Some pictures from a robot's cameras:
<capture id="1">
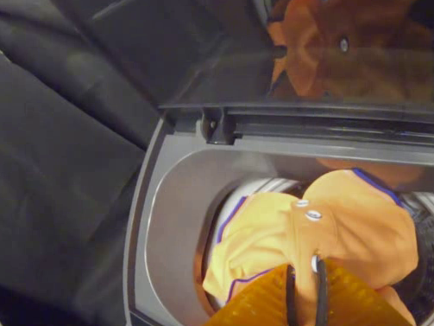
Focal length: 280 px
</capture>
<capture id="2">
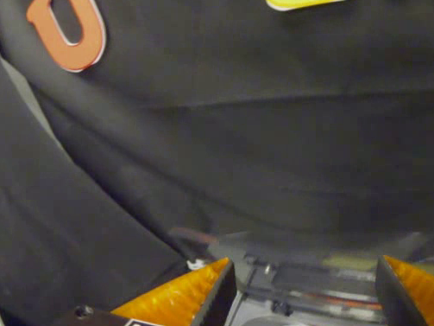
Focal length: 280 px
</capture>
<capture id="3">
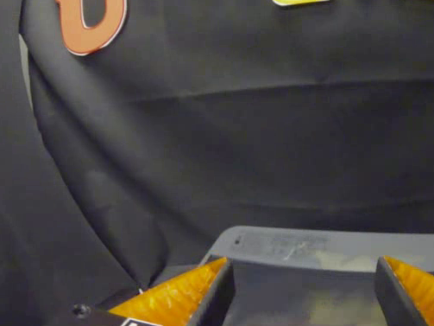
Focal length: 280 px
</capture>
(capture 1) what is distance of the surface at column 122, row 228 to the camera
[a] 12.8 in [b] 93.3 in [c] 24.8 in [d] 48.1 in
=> d
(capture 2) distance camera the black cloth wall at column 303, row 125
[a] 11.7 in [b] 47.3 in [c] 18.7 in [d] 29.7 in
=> c
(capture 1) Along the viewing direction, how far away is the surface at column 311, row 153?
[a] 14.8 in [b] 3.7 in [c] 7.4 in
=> c
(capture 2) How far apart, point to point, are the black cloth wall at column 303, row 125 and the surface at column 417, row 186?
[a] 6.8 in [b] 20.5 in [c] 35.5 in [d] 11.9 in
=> d
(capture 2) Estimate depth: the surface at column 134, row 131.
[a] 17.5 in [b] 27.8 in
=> b
